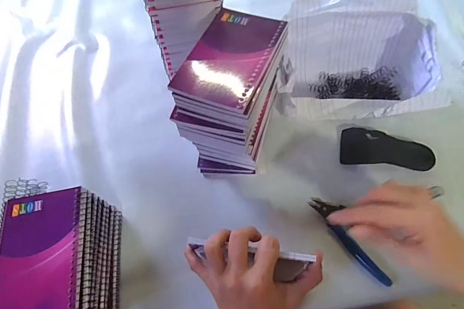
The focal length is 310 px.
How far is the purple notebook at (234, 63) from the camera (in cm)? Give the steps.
Edges: (256, 16), (210, 110)
Actual size: about 10.9 cm
Apparent size = sqrt((256 - 210)^2 + (110 - 16)^2) = 105 px
Depth = focal length * actual size / apparent size = 310 * 10.9 / 105 = 32.2 cm
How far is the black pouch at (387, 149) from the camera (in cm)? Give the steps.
Edges: (339, 145), (434, 153)
Actual size: about 13.6 cm
Apparent size = sqrt((434 - 339)^2 + (153 - 145)^2) = 95 px
Depth = focal length * actual size / apparent size = 310 * 13.6 / 95 = 44.4 cm
